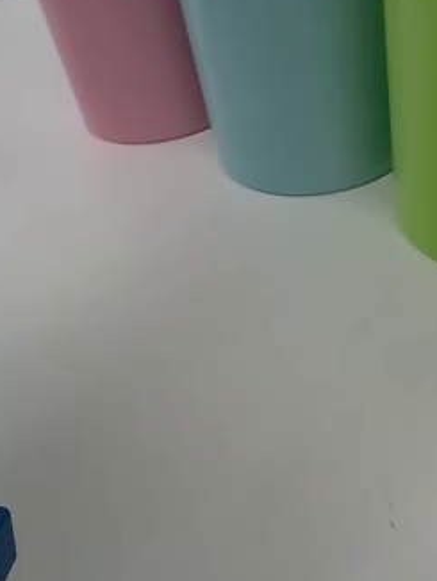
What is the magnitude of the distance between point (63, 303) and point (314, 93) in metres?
0.20

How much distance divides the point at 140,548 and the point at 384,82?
1.007 ft

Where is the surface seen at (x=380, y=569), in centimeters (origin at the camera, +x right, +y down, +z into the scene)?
(6.4, 11.1, 27.0)

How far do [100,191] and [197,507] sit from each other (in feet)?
0.96

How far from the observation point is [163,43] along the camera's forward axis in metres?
0.52

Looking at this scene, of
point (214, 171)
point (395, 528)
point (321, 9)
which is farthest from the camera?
point (214, 171)

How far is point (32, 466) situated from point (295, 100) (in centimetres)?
25.9

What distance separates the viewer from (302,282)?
0.41 meters

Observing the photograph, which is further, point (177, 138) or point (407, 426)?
point (177, 138)

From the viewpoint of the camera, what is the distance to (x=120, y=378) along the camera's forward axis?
1.249ft

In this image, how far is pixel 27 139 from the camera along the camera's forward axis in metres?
0.62

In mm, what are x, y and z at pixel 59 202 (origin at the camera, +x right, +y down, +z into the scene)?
(-117, -65, 533)

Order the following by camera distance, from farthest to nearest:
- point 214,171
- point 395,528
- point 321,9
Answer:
point 214,171
point 321,9
point 395,528

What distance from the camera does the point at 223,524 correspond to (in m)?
0.30

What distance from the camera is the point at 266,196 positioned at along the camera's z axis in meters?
0.49

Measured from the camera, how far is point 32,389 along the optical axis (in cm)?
38.6

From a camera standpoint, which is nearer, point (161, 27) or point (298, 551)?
point (298, 551)

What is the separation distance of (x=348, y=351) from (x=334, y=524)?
101 millimetres

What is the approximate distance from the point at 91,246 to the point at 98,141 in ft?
0.50

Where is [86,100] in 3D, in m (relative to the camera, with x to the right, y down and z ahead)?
(-0.105, -0.152, 0.576)

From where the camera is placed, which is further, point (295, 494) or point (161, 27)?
point (161, 27)

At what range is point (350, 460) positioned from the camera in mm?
312

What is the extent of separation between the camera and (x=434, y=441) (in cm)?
31.1
